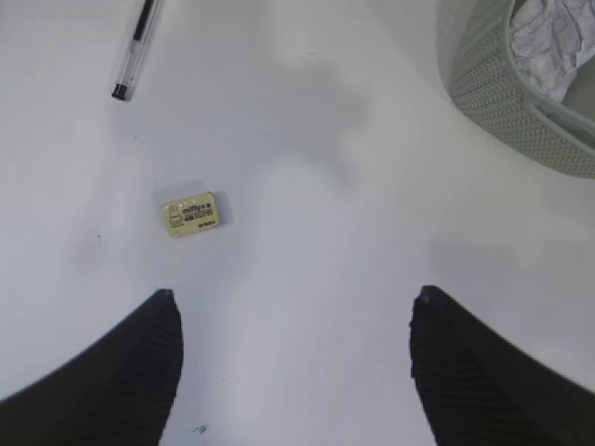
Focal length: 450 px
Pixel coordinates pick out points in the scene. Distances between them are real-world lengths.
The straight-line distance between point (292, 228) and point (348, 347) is 9 centimetres.
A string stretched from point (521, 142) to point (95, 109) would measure 28 centimetres.
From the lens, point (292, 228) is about 31 centimetres away.
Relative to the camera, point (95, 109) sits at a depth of 29 centimetres.
